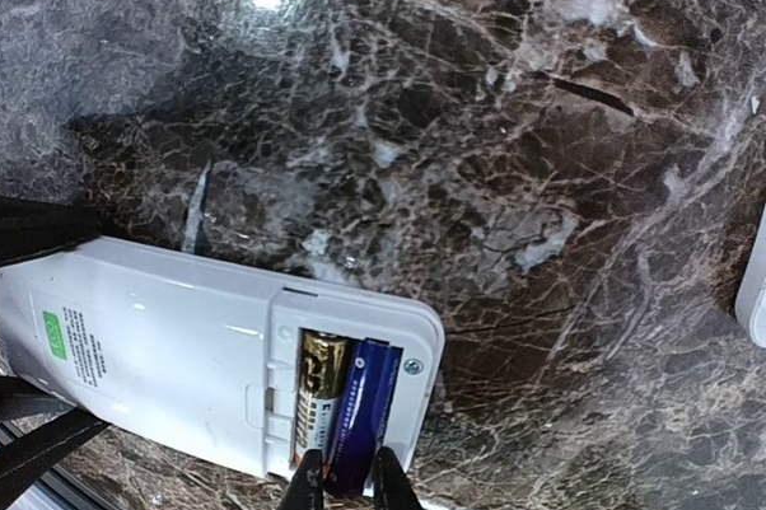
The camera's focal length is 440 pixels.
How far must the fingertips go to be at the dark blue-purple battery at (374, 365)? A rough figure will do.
1 in
